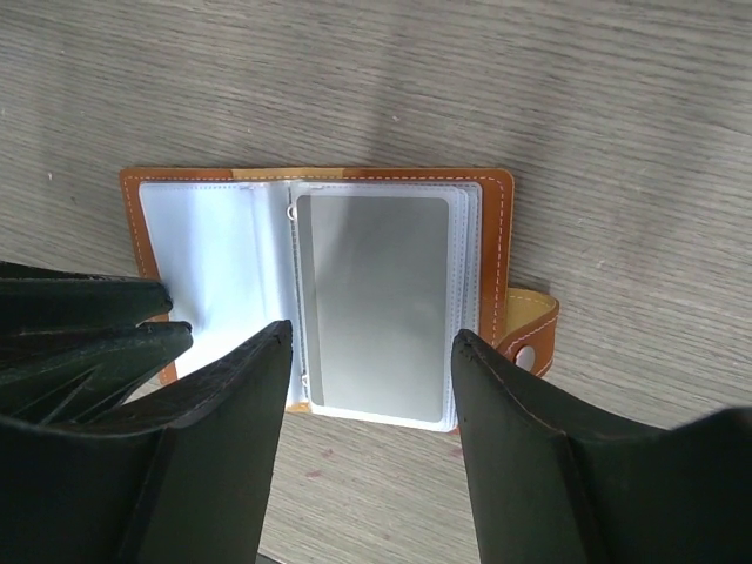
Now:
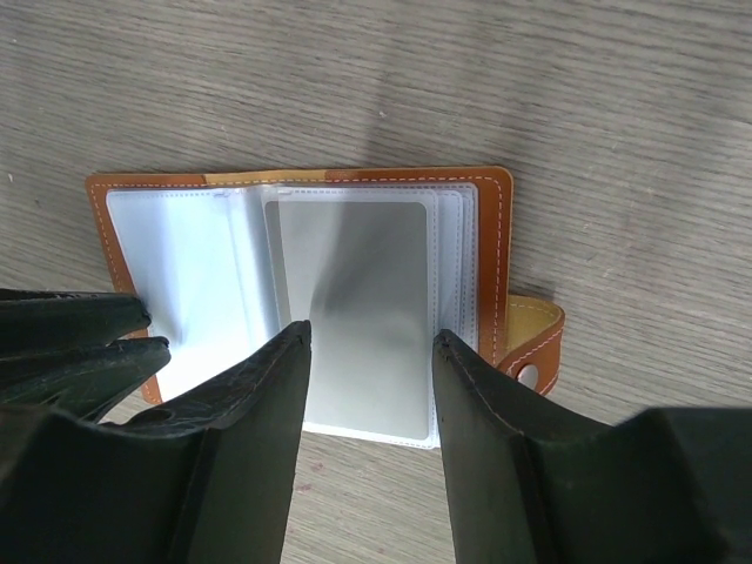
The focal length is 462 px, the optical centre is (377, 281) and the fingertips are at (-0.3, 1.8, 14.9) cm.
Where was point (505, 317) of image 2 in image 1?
[505, 307]
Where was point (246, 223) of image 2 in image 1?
[268, 216]
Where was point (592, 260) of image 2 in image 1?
[586, 252]
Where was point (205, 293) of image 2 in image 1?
[227, 282]
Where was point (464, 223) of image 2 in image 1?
[469, 220]
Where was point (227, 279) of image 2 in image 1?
[248, 269]
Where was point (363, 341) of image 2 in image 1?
[374, 327]
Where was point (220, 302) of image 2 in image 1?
[241, 291]
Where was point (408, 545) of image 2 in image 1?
[412, 531]
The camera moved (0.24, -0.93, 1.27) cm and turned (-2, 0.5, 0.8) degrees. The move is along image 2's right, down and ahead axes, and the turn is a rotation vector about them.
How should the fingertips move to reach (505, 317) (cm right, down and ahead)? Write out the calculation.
Same point in image 1: (505, 307)
Lens distortion: small
Corrected for the turn = (505, 307) rotated by (2, -0.5, -0.8) degrees = (501, 289)
Disparity in y = 289 - 317 = -28 px
Pixels from centre = 289 - 281 = 8 px
Depth = (focal length * move down - pixels from centre * move ahead) / disparity = (462 * (-0.93) - 8 * 1.27) / (-28) = (-429.66 - 10.16) / (-28) = -439.82 / (-28) = 15.7 cm
Right of the camera = (x - centre x) * depth / focal length = (505 - 377) * 15.7 / 462 = 4.3 cm
Down from the camera = (y - centre y) * depth / focal length = (317 - 281) * 15.7 / 462 = 1.2 cm
From the fingertips = (right, down, depth) - fingertips = (4.3, 1.2, 15.7) - (-0.3, 1.8, 14.9) = (4.6, -0.6, 0.8) cm
Between the fingers? maybe
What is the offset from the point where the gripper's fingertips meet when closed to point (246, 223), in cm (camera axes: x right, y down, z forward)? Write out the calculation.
Same point in image 1: (268, 216)
Lens distortion: small
Corrected for the turn = (268, 216) rotated by (2, -0.5, -0.8) degrees = (262, 201)
Disparity in y = 201 - 223 = -22 px
Pixels from centre = 201 - 281 = -80 px
Depth = (focal length * move down - pixels from centre * move ahead) / disparity = (462 * (-0.93) - (-80) * 1.27) / (-22) = (-429.66 - (-101.6)) / (-22) = -328.06 / (-22) = 14.9 cm
Right of the camera = (x - centre x) * depth / focal length = (246 - 377) * 14.9 / 462 = -4.2 cm
Down from the camera = (y - centre y) * depth / focal length = (223 - 281) * 14.9 / 462 = -1.9 cm
From the fingertips = (right, down, depth) - fingertips = (-4.2, -1.9, 14.9) - (-0.3, 1.8, 14.9) = (-3.9, -3.7, 0.0) cm
Between the fingers? no
